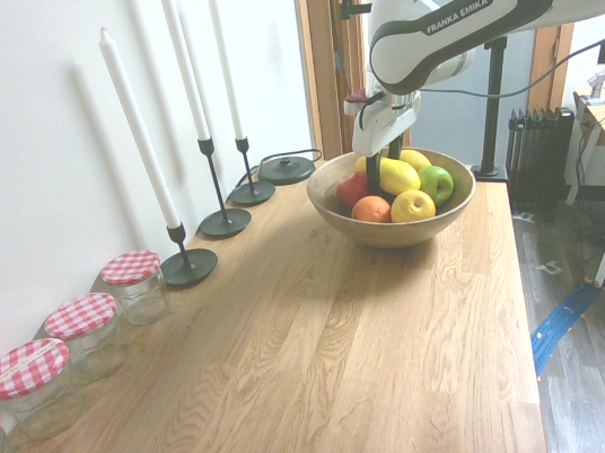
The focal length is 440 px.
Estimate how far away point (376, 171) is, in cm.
79.9
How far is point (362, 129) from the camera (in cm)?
71.6
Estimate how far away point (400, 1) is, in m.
0.66
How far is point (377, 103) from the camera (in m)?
0.73
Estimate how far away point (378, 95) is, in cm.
72.9
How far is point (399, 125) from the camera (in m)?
0.80
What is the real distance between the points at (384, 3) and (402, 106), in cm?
16.9
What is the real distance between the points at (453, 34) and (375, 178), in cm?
33.0
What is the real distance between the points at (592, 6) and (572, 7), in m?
0.02
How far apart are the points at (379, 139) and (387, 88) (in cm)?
13.9
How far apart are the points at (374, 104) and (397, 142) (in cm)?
14.4
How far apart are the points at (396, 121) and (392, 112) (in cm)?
3.2
